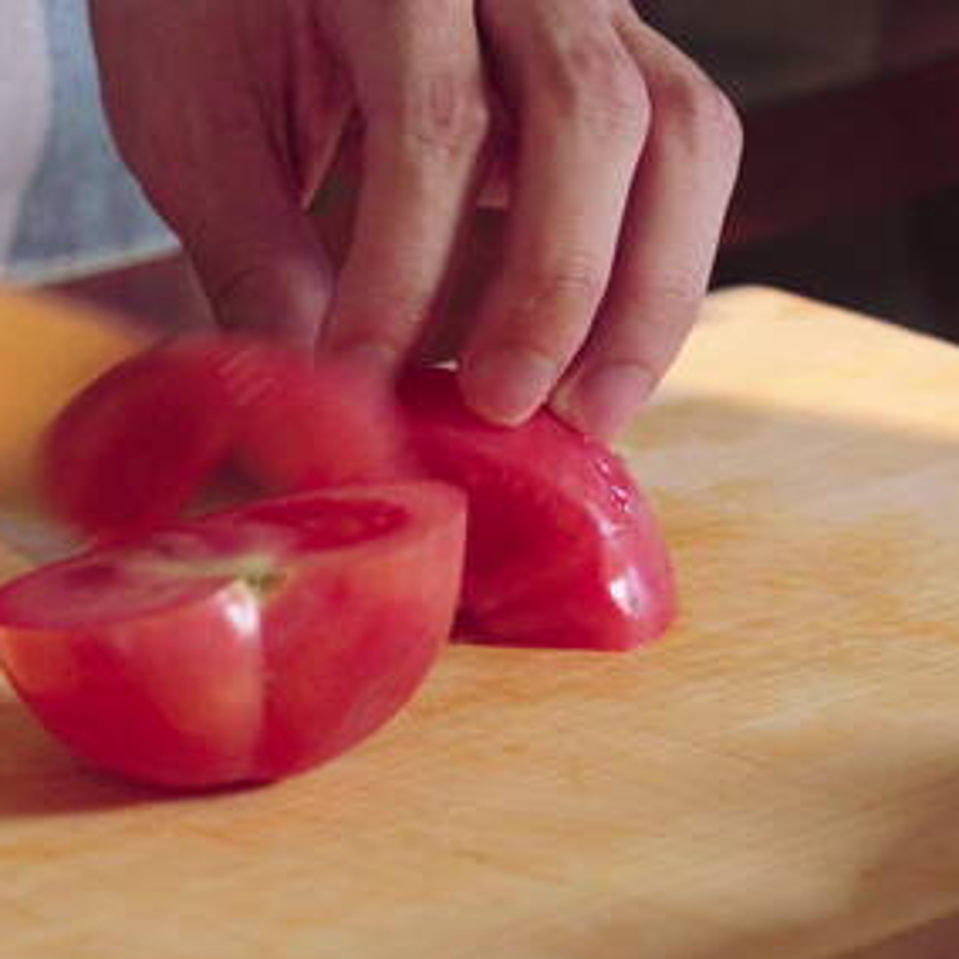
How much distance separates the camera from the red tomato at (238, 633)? 81.4 centimetres
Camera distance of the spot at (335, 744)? 82.6 centimetres
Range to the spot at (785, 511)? 91.9 centimetres
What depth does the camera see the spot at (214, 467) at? 87.9 centimetres
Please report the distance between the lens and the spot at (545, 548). 87.1 centimetres
